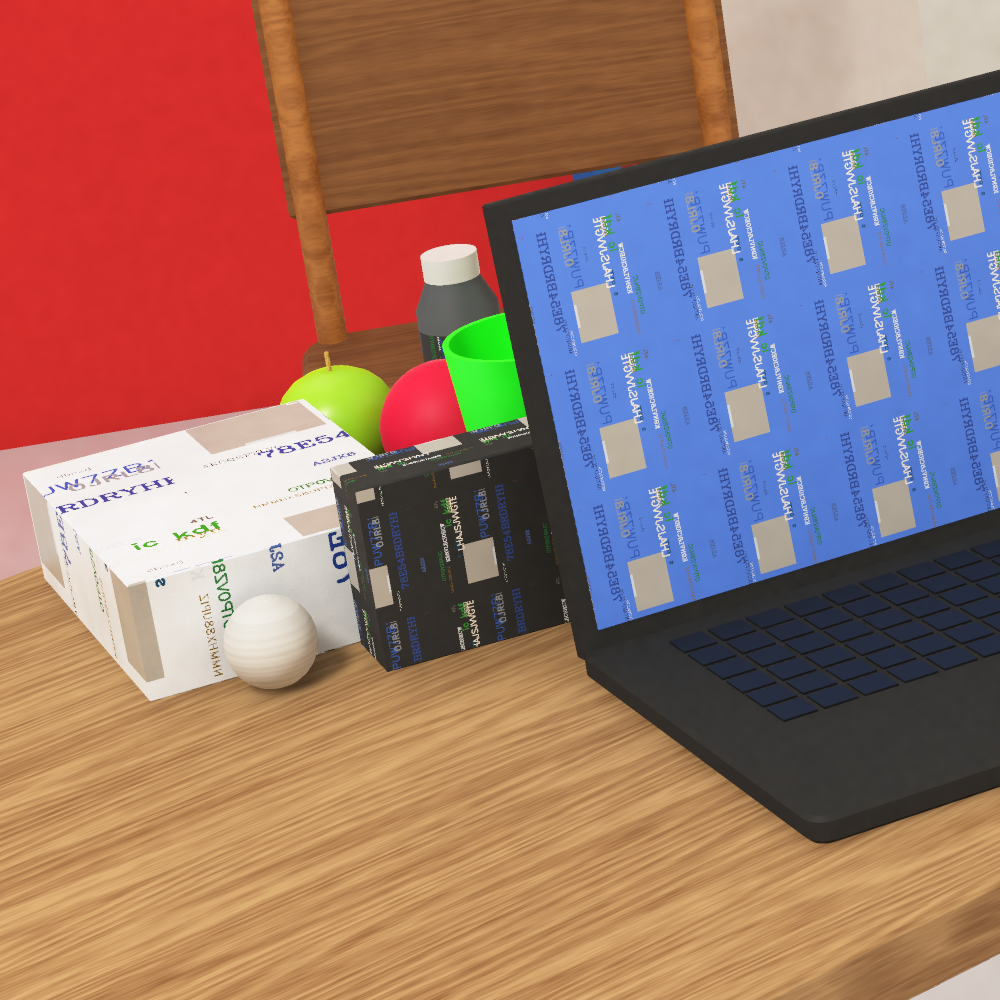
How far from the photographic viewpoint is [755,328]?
5.341ft

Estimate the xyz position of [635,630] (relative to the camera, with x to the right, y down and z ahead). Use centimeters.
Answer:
(6.0, 5.8, 162.5)

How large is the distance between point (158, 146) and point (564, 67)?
54.64 inches

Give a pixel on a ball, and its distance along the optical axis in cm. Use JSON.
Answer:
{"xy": [270, 641], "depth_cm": 164.1}

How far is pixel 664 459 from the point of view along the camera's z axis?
1.620 metres

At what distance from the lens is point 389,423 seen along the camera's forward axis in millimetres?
1851

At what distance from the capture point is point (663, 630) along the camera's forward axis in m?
1.629

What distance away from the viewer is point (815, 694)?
1.536 meters

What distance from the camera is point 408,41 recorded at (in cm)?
333.8

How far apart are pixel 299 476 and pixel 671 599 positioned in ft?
0.727

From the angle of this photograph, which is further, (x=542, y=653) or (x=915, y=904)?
(x=542, y=653)

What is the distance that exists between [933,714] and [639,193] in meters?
0.268

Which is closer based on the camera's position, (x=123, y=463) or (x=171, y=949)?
(x=171, y=949)

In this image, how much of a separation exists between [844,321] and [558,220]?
14.6cm

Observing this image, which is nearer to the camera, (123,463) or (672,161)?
(672,161)

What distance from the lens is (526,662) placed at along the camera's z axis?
1.650 m

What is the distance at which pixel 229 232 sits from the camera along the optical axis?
4.694 meters

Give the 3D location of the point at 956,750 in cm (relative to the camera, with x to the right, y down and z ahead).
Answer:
(18.2, 10.0, 146.5)
